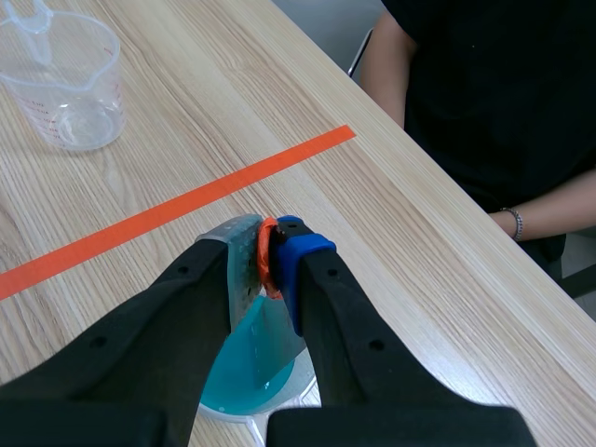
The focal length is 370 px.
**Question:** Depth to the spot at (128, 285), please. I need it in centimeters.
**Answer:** 29 centimeters

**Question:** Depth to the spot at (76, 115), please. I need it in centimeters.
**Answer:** 29 centimeters

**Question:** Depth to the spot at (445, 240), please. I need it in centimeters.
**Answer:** 37 centimeters

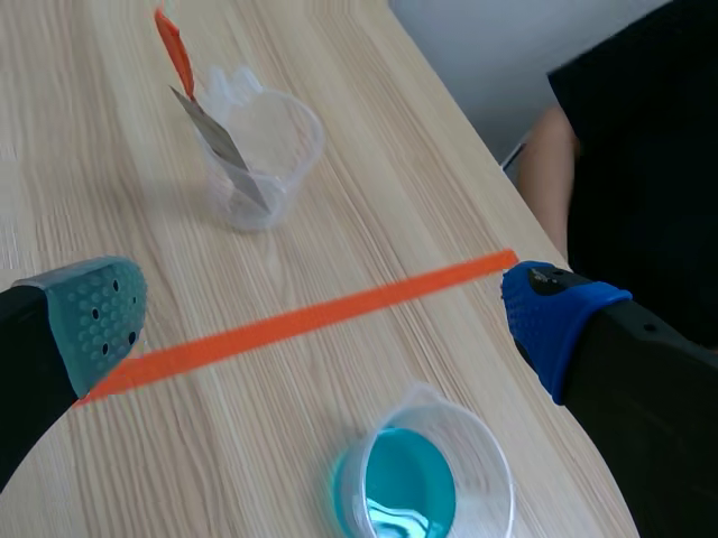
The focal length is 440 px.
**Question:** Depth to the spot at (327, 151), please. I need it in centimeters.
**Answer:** 45 centimeters

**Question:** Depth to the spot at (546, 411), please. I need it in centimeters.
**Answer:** 38 centimeters

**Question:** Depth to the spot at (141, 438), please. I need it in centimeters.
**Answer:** 27 centimeters

